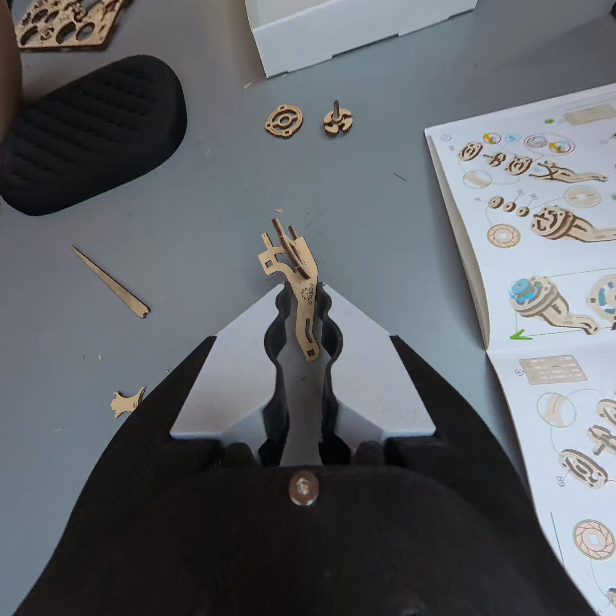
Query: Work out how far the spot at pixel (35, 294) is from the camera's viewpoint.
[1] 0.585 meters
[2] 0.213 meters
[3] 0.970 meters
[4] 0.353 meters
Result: [2] 0.213 meters
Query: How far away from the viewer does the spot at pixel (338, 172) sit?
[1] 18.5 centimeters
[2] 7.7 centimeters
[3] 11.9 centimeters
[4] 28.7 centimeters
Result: [1] 18.5 centimeters
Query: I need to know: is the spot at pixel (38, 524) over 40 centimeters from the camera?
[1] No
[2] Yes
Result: [1] No
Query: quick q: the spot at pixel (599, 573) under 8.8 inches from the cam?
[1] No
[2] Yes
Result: [2] Yes
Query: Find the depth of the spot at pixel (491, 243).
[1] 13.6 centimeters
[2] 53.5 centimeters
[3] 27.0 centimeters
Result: [1] 13.6 centimeters
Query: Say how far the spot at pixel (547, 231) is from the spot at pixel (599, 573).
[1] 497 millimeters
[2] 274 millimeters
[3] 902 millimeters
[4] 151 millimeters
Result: [4] 151 millimeters
